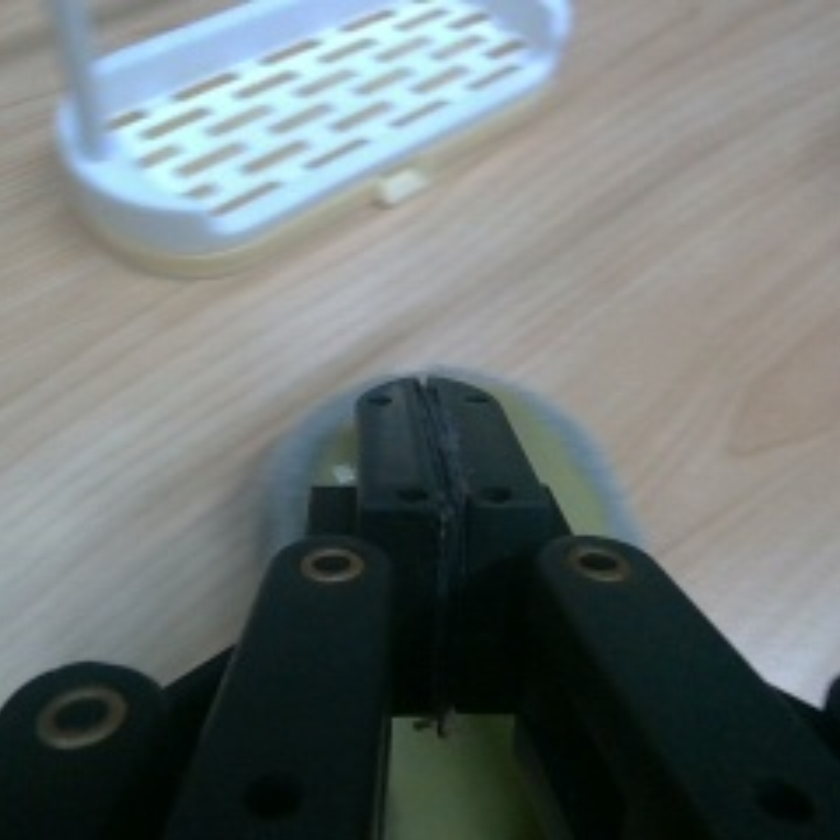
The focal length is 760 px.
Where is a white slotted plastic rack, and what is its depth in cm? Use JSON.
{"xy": [285, 113], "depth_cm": 22.8}
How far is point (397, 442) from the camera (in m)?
0.096
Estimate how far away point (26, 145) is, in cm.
23.1
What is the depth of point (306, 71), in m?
0.239
